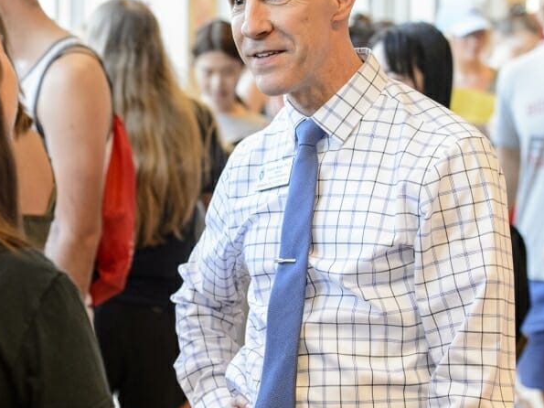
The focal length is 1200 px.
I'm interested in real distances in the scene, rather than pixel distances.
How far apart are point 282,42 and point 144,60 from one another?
170cm

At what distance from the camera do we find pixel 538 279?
178 inches

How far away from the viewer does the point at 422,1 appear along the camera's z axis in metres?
16.6

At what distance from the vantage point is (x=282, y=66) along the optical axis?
2.05 m

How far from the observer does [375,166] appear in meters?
2.01

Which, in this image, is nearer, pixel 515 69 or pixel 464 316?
pixel 464 316

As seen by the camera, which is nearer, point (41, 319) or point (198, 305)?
point (41, 319)

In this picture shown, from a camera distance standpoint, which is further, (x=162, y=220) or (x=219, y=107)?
(x=219, y=107)

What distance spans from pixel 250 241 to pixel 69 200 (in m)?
0.95

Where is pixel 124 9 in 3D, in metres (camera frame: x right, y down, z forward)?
(-0.46, -0.60, 3.70)

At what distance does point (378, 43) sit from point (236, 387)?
4.65 ft

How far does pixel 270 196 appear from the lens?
213 centimetres

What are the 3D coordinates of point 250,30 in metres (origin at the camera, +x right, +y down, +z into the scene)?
(-0.04, -0.29, 2.04)

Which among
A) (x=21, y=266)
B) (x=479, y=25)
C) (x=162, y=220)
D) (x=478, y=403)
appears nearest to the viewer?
(x=21, y=266)

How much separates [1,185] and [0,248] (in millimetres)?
99

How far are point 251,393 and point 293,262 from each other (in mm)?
254

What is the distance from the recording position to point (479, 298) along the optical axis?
1908 mm

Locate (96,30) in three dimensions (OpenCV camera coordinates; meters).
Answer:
(-0.55, -0.54, 3.71)

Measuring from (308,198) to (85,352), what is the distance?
0.66 metres

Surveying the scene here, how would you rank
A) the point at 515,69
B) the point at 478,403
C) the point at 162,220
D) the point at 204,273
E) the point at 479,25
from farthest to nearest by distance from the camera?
the point at 479,25 → the point at 515,69 → the point at 162,220 → the point at 204,273 → the point at 478,403

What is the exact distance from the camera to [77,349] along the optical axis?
146 centimetres

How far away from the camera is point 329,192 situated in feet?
6.70

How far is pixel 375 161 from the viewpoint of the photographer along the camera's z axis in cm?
202
